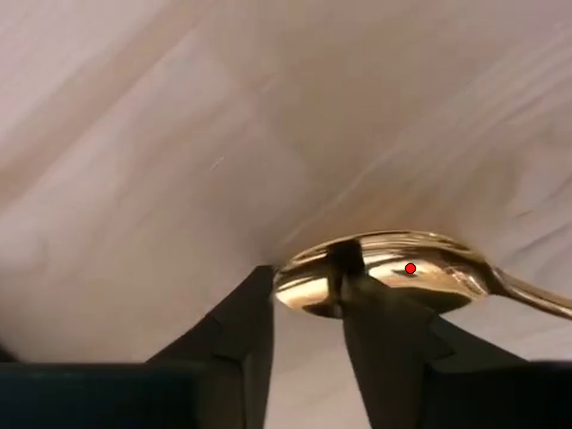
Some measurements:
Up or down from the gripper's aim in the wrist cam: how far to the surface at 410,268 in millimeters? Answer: Just 10mm up.
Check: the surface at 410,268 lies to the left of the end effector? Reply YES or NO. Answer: NO.
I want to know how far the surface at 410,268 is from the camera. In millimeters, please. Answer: It's 98mm away.
